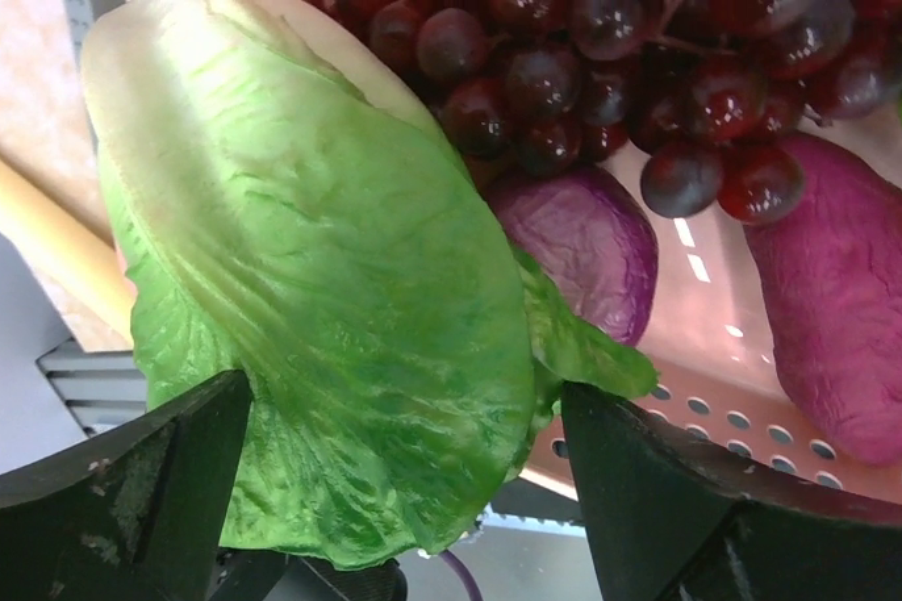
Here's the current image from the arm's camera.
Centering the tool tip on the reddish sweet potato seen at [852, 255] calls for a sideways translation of 12.2 cm to the right.
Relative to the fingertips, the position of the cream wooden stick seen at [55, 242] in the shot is higher.
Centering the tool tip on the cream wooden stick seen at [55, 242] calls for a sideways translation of 19.7 cm to the left.
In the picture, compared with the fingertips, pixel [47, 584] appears lower.
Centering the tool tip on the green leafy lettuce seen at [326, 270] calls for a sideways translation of 1.5 cm to the left.
